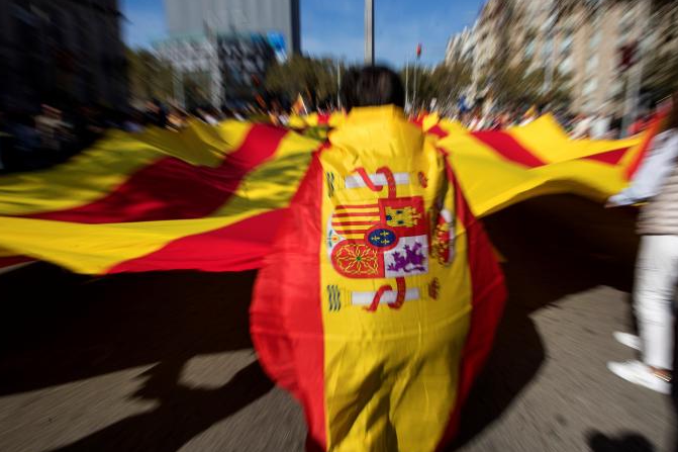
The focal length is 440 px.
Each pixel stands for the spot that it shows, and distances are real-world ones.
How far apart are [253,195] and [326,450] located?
2.33m

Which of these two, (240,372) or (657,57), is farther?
(657,57)

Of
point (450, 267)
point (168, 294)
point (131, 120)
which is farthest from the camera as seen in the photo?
point (131, 120)

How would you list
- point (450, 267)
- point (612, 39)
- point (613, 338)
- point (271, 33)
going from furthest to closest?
point (271, 33) > point (612, 39) > point (613, 338) > point (450, 267)

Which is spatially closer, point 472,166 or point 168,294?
point 472,166

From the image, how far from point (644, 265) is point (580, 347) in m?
0.79

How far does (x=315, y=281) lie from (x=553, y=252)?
12.6 ft

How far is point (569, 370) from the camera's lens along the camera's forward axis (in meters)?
2.68

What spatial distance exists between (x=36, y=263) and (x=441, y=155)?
489 centimetres

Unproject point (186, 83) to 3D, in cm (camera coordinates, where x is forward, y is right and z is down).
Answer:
(4880, -1707, -1591)

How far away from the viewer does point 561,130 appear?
475cm

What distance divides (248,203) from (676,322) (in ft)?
10.7

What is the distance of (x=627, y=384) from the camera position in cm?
251

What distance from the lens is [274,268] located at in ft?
5.86

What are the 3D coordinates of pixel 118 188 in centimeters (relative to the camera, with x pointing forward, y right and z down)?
(303, -154, -26)

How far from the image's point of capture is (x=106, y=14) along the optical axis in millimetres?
29221

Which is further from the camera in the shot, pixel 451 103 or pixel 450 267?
pixel 451 103

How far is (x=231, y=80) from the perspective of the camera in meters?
68.1

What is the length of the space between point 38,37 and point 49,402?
26.9 meters

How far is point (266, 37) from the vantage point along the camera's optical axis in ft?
246

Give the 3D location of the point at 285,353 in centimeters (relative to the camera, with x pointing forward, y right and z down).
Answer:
(174, -21, 51)

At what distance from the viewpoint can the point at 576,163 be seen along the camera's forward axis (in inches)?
123

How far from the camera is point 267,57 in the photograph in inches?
3081
